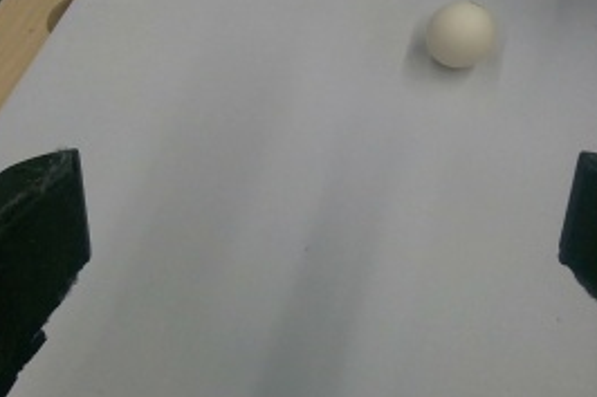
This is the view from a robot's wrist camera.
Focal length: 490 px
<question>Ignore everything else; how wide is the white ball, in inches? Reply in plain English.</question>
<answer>Measured across, the white ball comes to 1.5 in.</answer>
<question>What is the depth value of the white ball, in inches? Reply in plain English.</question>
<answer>The distance from the camera to the white ball is 10.9 in.</answer>
